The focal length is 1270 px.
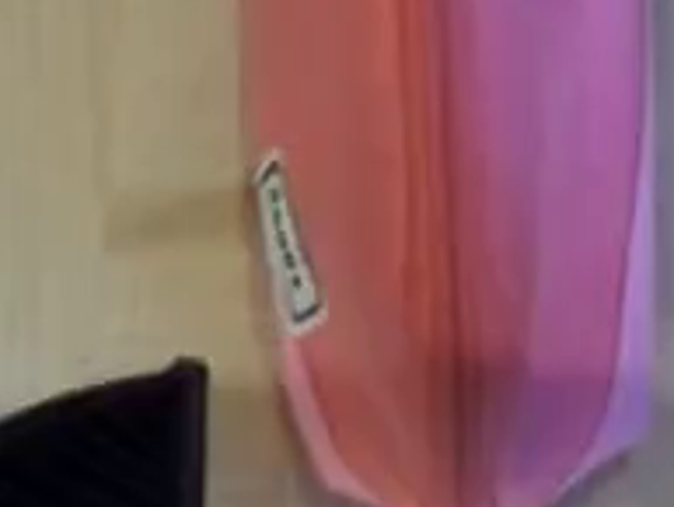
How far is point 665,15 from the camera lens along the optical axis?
1.076ft

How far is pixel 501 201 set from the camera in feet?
0.742

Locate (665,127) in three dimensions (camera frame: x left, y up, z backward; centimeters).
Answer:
(-7.9, 3.0, -32.1)

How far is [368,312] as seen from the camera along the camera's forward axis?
0.756 ft

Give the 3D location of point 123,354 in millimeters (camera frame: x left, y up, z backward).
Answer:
(52, -25, -306)

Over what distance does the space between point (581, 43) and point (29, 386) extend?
0.491ft

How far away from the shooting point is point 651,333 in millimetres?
298

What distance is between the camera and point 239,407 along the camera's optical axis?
303mm

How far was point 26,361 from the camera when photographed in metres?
0.306

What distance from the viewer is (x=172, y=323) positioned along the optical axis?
0.308 meters

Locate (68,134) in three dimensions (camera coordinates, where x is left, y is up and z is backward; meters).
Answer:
(0.069, 0.030, -0.320)

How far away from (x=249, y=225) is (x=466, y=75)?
0.100 metres

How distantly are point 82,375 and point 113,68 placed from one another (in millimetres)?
80

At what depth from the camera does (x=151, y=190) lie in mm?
317

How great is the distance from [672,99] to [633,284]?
5.9 centimetres

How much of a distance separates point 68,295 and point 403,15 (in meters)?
0.123

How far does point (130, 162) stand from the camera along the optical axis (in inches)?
12.53
